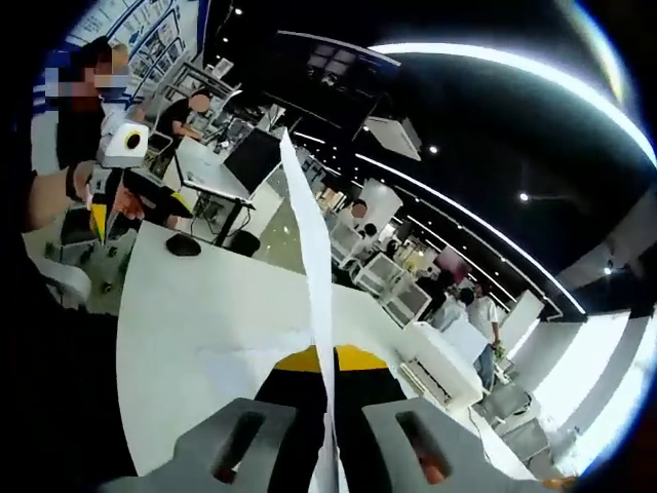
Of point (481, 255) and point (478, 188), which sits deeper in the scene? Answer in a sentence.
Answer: Of point (481, 255) and point (478, 188), the camera is farther from point (481, 255).
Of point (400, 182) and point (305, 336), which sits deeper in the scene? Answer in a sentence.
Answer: Of point (400, 182) and point (305, 336), the camera is farther from point (400, 182).
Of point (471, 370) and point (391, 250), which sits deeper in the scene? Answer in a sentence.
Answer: Of point (471, 370) and point (391, 250), the camera is farther from point (391, 250).
